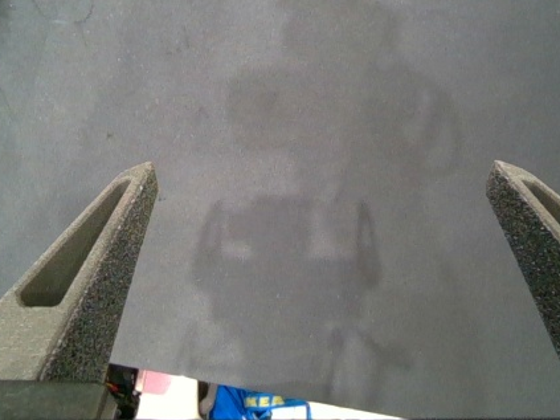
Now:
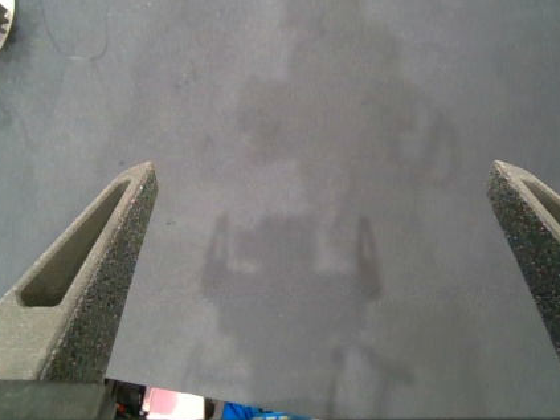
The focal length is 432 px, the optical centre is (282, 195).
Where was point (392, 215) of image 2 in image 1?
[394, 192]
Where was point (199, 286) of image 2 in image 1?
[192, 265]
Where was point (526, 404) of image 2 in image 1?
[527, 386]
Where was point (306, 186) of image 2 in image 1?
[305, 161]
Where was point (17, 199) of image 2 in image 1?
out of view
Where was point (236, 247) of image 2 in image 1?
[230, 224]
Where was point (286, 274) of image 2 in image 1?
[283, 253]
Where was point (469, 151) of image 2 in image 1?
[475, 126]
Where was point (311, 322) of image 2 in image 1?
[309, 303]
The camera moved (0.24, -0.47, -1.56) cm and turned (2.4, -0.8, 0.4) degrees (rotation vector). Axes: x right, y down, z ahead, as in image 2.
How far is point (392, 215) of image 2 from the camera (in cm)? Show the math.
In image 1: (394, 192)
Lens distortion: small
With the camera's turn undone = (394, 192) rotated by (-2.4, 0.8, -0.4) degrees = (401, 209)
Parallax in x = 401 - 392 = 9 px, too small to triangulate
Depth by eye: about 32.6 cm
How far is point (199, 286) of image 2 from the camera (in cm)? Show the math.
In image 1: (192, 265)
Lens distortion: small
With the camera's turn undone = (192, 265) rotated by (-2.4, 0.8, -0.4) degrees = (198, 284)
Parallax in y = 284 - 286 = -2 px, too small to triangulate
Depth by eye: about 32.1 cm
